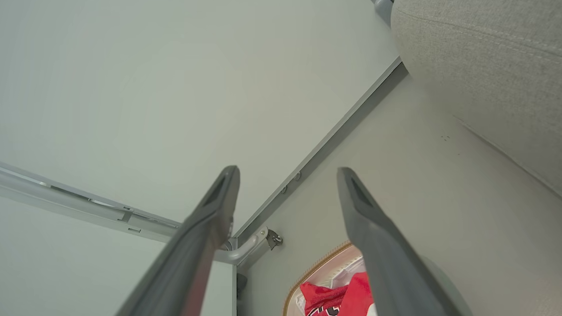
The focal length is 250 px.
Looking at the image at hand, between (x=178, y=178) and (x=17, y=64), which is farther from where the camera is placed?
(x=178, y=178)

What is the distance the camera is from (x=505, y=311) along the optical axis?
0.355 m

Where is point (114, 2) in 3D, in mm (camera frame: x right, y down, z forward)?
(-360, -337, 506)

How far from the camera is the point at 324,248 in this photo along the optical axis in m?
0.698

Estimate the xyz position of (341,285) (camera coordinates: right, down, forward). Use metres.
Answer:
(0.125, 0.263, 0.509)

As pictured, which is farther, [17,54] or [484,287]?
[17,54]

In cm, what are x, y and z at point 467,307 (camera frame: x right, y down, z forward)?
(30.4, 24.4, 39.1)

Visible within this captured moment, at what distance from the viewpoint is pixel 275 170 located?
853 mm

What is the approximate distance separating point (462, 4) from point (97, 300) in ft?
2.922

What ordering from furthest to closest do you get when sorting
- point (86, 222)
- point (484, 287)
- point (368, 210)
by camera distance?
1. point (86, 222)
2. point (484, 287)
3. point (368, 210)

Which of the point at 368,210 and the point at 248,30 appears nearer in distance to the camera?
the point at 368,210

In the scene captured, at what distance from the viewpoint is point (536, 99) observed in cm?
18.7

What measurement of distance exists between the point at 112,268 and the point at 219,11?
2.383 ft

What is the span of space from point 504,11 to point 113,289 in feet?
2.941

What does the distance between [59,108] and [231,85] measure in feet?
1.484

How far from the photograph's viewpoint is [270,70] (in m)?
0.648

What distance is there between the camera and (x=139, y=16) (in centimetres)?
53.0

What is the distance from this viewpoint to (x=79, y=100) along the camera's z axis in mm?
613

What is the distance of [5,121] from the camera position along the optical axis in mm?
610

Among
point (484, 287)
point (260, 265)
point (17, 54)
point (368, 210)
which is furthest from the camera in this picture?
point (260, 265)

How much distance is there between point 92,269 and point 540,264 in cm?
93.3

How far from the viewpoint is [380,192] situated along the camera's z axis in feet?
2.058

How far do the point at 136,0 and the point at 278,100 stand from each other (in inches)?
15.91
